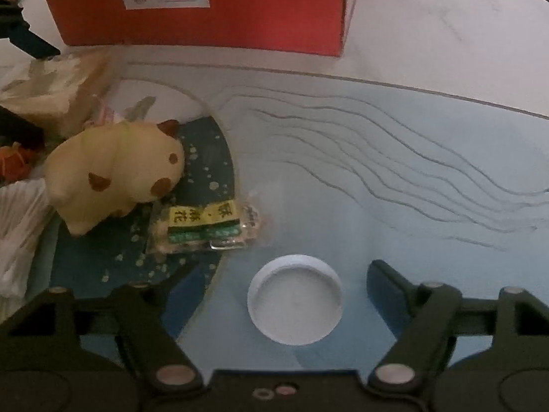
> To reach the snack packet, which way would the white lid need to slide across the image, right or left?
left
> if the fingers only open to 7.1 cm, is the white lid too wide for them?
nope
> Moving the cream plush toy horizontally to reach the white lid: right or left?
right
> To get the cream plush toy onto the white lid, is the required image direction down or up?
down
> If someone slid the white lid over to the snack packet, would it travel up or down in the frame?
up
